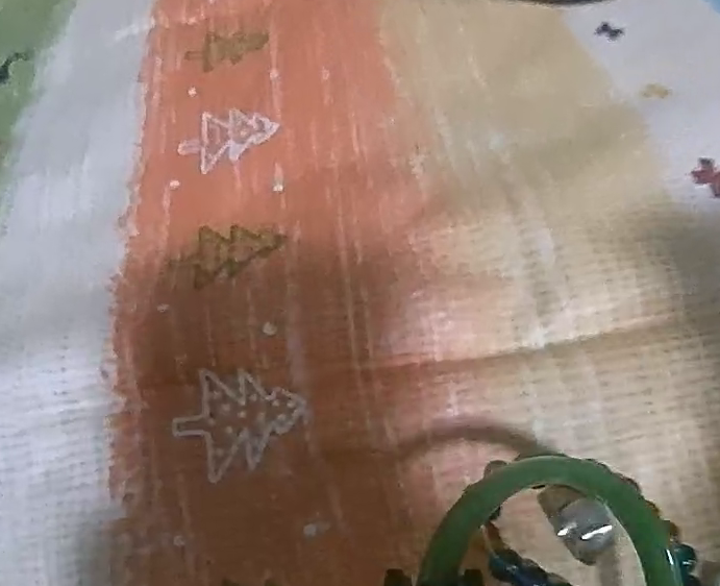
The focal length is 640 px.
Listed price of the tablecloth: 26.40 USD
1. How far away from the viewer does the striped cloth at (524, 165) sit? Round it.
24 centimetres
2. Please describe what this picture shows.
The picture shows a fabric with white, orange and beige bands and small printed motifs, with a green ring-shaped object and dark beads near the lower right edge.
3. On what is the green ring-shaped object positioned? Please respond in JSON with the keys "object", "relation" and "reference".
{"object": "green ring-shaped object", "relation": "on", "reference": "cloth"}
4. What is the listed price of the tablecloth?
The listed price of the tablecloth is 26.40 USD.
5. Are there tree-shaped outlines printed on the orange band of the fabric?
Yes, there are.
